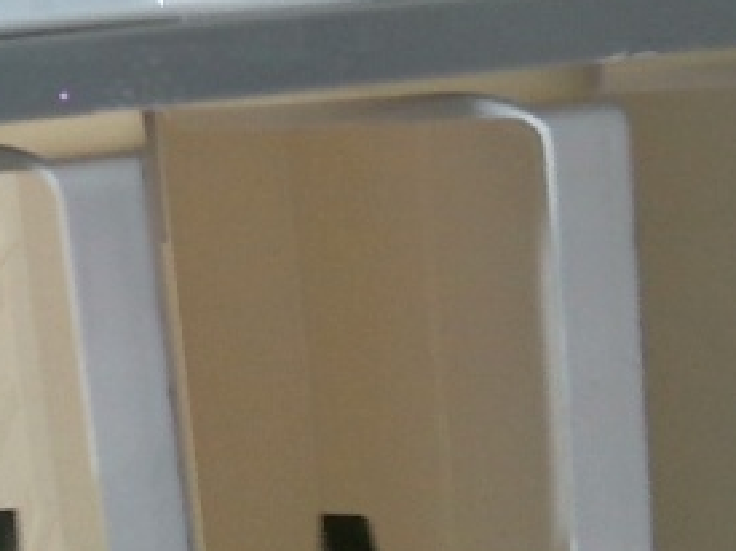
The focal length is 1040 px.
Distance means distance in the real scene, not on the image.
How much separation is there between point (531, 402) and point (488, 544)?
0.193 ft

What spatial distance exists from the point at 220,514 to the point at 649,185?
0.405 feet

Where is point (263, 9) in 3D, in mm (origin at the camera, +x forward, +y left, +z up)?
(126, 13, 33)

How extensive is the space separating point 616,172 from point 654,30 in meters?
0.020

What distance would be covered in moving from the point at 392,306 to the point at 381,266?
0.033 feet

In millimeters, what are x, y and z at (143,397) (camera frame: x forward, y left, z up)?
(138, 30, -16)

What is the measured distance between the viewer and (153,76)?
12.4 centimetres

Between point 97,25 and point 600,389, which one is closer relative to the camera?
point 97,25

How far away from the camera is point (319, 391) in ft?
0.824

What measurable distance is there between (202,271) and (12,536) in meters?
0.091

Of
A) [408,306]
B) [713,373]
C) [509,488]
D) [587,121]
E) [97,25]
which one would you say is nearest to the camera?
[97,25]

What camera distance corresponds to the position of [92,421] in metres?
0.137

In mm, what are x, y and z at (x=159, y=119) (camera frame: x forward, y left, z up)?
(130, 27, 20)

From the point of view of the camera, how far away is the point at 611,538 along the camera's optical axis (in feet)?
0.525

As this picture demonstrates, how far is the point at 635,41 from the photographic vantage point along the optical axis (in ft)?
0.454

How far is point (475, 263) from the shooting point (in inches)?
8.08

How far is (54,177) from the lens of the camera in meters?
0.129

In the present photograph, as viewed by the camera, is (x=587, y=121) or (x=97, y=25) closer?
(x=97, y=25)

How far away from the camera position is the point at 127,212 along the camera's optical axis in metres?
0.132

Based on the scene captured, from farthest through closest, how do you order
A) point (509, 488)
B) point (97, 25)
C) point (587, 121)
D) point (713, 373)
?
point (509, 488)
point (713, 373)
point (587, 121)
point (97, 25)

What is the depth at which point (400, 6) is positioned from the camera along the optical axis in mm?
130

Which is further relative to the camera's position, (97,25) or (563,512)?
(563,512)

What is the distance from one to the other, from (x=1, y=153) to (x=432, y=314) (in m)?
0.127
